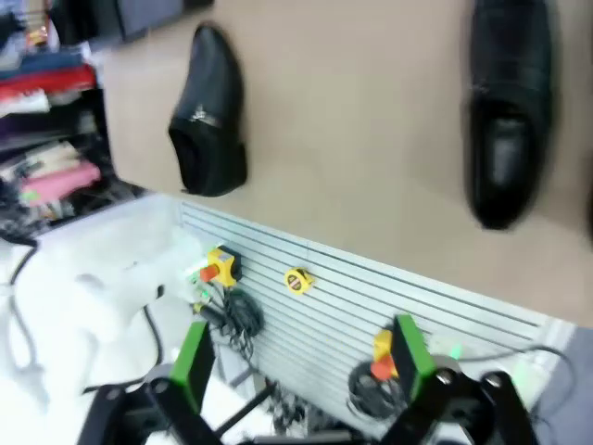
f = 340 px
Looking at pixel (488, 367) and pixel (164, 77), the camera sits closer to pixel (488, 367).
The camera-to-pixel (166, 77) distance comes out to 588 millimetres.
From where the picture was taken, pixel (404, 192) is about 378 millimetres away.
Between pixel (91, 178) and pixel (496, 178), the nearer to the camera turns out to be pixel (496, 178).
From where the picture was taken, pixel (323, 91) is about 395 millimetres away.
